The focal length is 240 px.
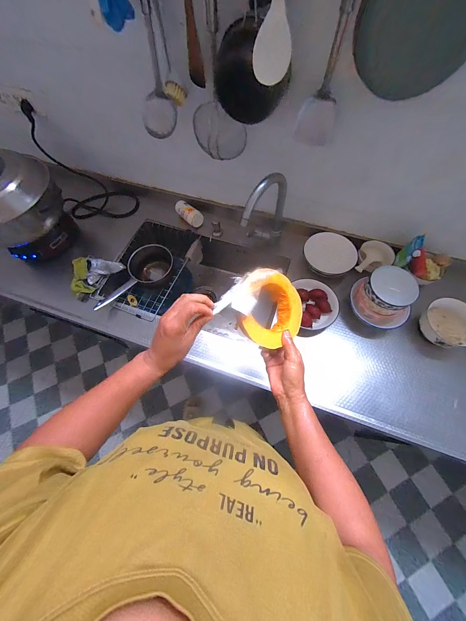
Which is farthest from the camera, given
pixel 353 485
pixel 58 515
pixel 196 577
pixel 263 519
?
pixel 353 485

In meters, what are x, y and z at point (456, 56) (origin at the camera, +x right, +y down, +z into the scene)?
(0.380, -0.432, 0.407)

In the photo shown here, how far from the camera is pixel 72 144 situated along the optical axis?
0.928 metres

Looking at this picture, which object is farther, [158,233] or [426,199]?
[158,233]

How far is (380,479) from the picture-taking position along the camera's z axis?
120.4 cm

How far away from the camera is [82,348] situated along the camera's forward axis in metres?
1.584

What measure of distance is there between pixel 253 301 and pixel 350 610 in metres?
0.342

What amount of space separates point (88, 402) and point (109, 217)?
916mm

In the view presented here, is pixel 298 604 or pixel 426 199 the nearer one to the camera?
pixel 298 604

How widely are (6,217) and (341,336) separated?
108.5 centimetres

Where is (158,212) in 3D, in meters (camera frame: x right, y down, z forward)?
(-0.330, -0.434, 1.056)

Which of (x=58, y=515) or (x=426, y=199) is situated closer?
(x=58, y=515)

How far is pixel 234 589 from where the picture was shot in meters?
0.181

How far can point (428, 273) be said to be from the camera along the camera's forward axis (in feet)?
2.534

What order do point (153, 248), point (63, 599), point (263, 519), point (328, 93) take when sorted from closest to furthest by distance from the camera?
point (63, 599)
point (263, 519)
point (328, 93)
point (153, 248)

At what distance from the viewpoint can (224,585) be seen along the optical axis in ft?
0.596

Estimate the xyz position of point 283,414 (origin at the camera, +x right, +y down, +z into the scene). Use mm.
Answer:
(88, 182, 421)

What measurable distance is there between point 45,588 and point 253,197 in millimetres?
646

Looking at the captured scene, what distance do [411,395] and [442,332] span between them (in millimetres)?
211

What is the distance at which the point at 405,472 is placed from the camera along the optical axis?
1.218 m

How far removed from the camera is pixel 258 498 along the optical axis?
0.849ft

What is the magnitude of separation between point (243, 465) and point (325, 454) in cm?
16.1

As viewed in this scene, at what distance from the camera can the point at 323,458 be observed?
374mm
